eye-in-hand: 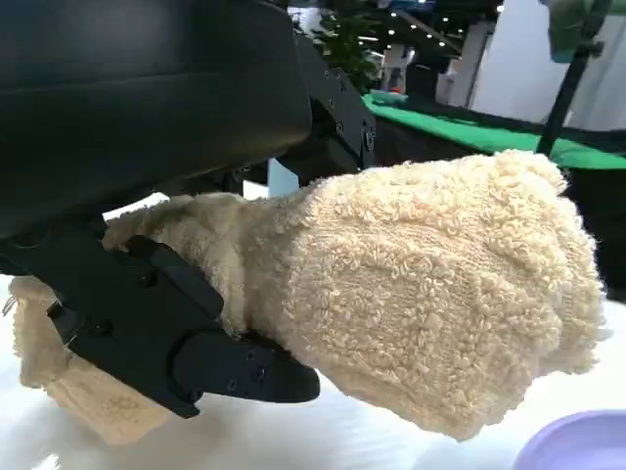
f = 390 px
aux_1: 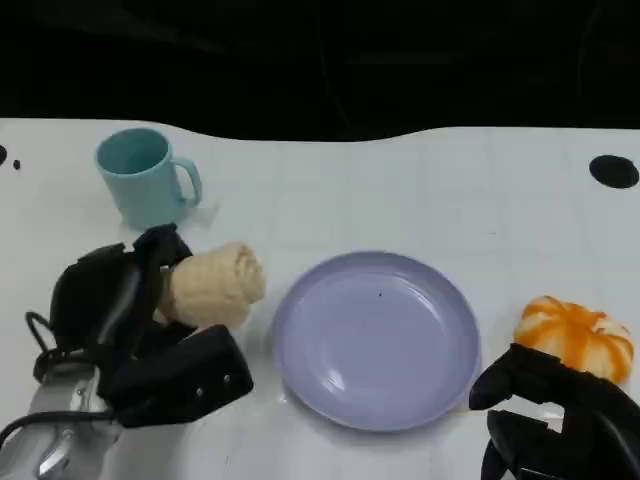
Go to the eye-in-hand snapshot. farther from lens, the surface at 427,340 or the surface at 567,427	The surface at 567,427
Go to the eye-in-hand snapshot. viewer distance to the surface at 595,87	1483 mm
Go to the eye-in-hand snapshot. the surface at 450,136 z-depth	728 mm
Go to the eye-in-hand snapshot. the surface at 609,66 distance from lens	1443 mm
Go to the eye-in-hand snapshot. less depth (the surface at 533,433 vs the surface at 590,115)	The surface at 533,433
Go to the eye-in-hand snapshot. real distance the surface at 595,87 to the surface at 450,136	1188 mm
